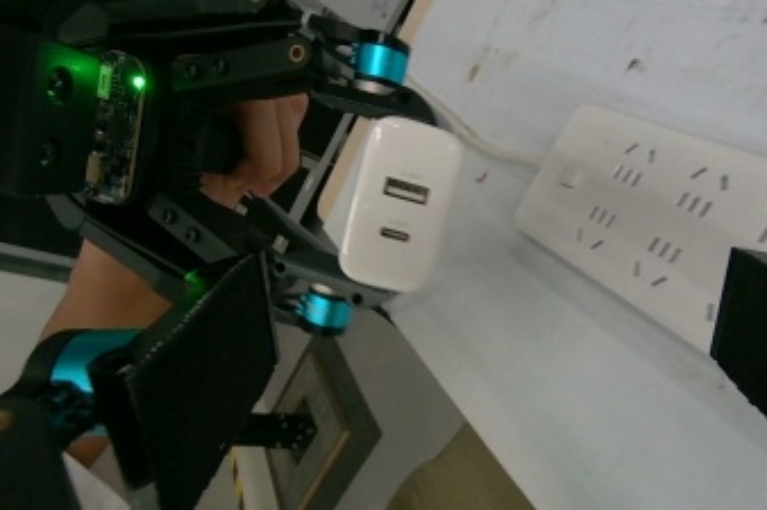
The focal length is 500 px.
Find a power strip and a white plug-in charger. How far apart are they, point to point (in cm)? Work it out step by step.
Power strip: pixel (647, 198), depth ≈ 25.2 cm
White plug-in charger: pixel (409, 159), depth ≈ 14.3 cm
Offset across the image ≈ 11.5 cm
Depth offset = 25.2 − 14.3 = 10.9 cm
Total distance = √(offset across the image² + depth offset²) = √(11.5² + 10.9²) = 15.8 cm
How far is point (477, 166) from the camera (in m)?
0.403
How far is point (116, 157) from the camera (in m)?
0.160
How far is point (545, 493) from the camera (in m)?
0.282
